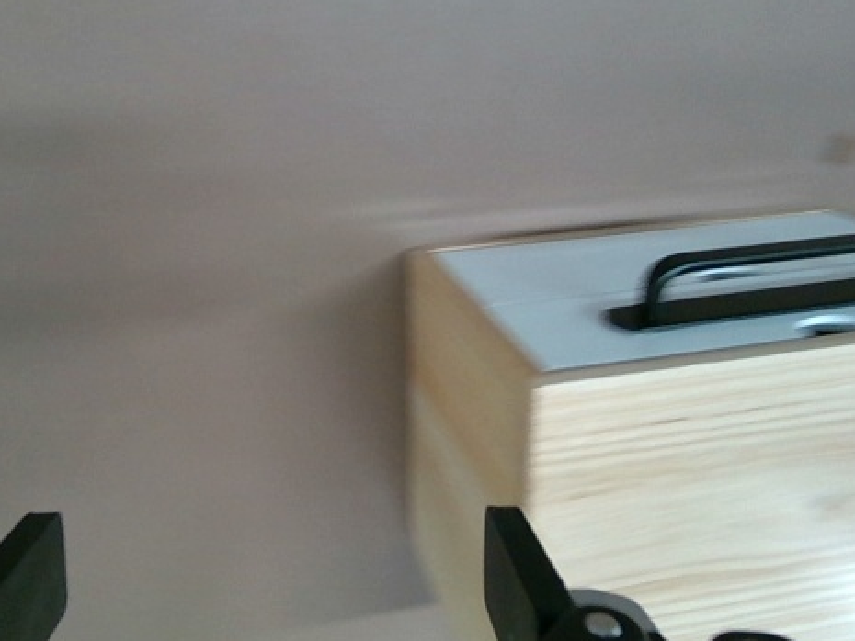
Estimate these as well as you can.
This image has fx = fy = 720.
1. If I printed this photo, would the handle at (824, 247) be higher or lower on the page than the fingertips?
The handle at (824, 247) is higher in the photo.
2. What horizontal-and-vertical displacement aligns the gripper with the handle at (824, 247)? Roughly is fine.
Shift it 11 in to the right and 2 in up.
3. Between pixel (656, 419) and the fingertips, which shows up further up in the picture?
Pixel (656, 419) is further up in the picture.
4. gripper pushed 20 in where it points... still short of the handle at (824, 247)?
No
